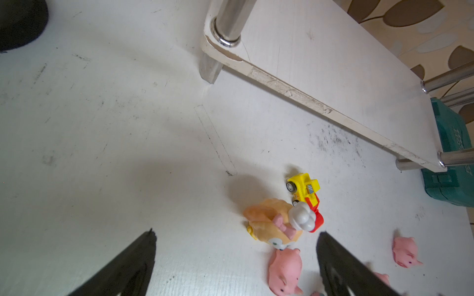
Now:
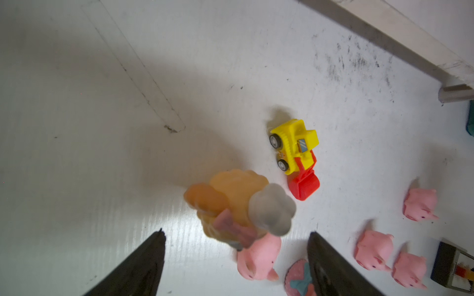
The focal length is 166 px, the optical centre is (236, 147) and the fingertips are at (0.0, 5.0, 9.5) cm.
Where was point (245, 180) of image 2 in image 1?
[281, 202]
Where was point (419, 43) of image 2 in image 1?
[366, 133]
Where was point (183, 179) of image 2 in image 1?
[235, 207]
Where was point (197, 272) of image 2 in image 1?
[239, 287]
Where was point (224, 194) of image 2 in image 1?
[272, 208]
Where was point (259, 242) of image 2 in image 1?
[286, 259]
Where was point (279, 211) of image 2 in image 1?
[307, 216]
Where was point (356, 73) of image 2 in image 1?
[336, 147]
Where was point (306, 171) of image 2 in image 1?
[313, 208]
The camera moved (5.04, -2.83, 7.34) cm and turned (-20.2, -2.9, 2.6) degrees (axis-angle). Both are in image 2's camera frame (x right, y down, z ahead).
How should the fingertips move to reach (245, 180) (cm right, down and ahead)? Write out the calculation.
Match in image 1: (281, 202)
Lens distortion: small
Corrected for the turn = (281, 202) rotated by (20.2, 2.9, -2.6) degrees = (289, 140)
Parallax in x = 289 − 245 = 44 px
Pixels from centre = 289 − 236 = 53 px
Depth = (focal length × move right − pixels from centre × move ahead) / parallax = (166 × 5.04 − 53 × 7.34) / 44 = (836.64 − 389.02) / 44 = 447.62 / 44 = 10.2 cm
Right of the camera = (x − centre x) × depth / focal length = (245 − 236) × 10.2 / 166 = 0.6 cm
Down from the camera = (y − centre y) × depth / focal length = (180 − 147) × 10.2 / 166 = 2.0 cm
From the fingertips = (right, down, depth) − fingertips = (0.6, 2.0, 10.2) − (0.0, 5.0, 9.5) = (0.6, -3.0, 0.7) cm
Between the fingers? no
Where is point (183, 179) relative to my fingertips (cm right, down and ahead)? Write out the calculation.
Match in image 1: (235, 207)
Lens distortion: small
Corrected for the turn = (235, 207) rotated by (20.2, 2.9, -2.6) degrees = (245, 146)
Parallax in x = 245 − 183 = 62 px
Pixels from centre = 245 − 236 = 9 px
Depth = (focal length × move right − pixels from centre × move ahead) / parallax = (166 × 5.04 − 9 × 7.34) / 62 = (836.64 − 66.06) / 62 = 770.58 / 62 = 12.4 cm
Right of the camera = (x − centre x) × depth / focal length = (183 − 236) × 12.4 / 166 = -4.0 cm
Down from the camera = (y − centre y) × depth / focal length = (179 − 147) × 12.4 / 166 = 2.4 cm
From the fingertips = (right, down, depth) − fingertips = (-4.0, 2.4, 12.4) − (0.0, 5.0, 9.5) = (-4.0, -2.6, 2.9) cm
Between the fingers? no
